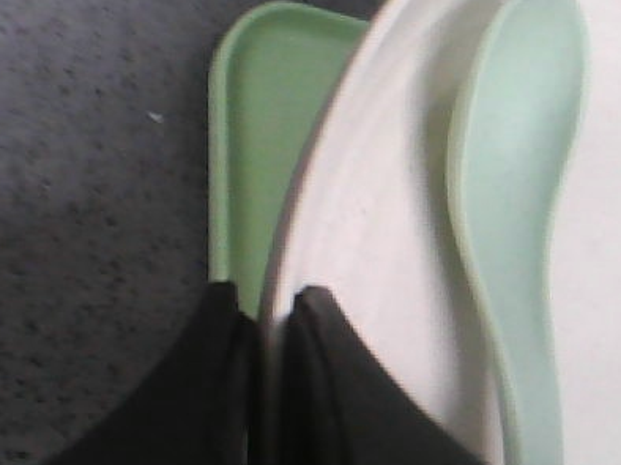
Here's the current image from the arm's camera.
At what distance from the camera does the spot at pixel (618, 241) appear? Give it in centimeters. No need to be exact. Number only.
20
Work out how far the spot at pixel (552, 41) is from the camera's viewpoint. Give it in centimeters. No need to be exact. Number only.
17
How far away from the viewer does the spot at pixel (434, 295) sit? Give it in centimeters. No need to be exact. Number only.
16
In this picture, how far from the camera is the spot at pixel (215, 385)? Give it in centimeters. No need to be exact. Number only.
9
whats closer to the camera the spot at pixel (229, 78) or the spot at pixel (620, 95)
spot at pixel (620, 95)
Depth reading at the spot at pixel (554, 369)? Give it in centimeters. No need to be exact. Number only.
18
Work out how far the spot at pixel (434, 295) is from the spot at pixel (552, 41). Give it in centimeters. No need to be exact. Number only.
6
